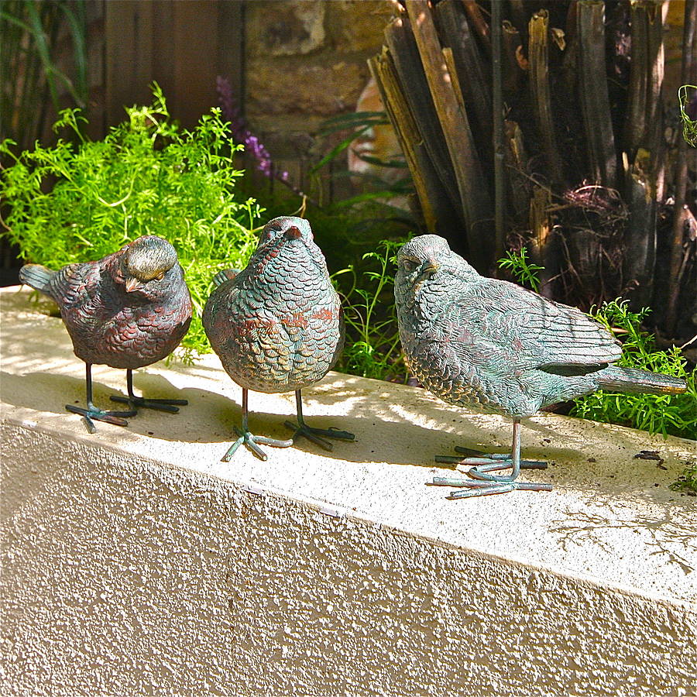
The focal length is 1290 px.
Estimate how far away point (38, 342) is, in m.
1.10
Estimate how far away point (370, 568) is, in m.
0.77
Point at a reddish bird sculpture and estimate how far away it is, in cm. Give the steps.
Pixel: (277, 325)
Edges: (266, 458), (279, 218)
Size in pixels = sqrt((279 - 266)^2 + (458 - 218)^2) = 240 px
Actual size ≈ 15.3 cm
Distance from the camera = focal length * actual size / size in pixels = 1290 * 15.3 / 240 = 82.2 cm
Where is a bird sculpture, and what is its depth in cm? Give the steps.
Pixel: (501, 353)
Edges: (396, 279), (675, 393)
Size in pixels = sqrt((675 - 396)^2 + (393 - 279)^2) = 301 px
Actual size ≈ 18.7 cm
Distance from the camera = focal length * actual size / size in pixels = 1290 * 18.7 / 301 = 80.1 cm
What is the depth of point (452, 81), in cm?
98.5
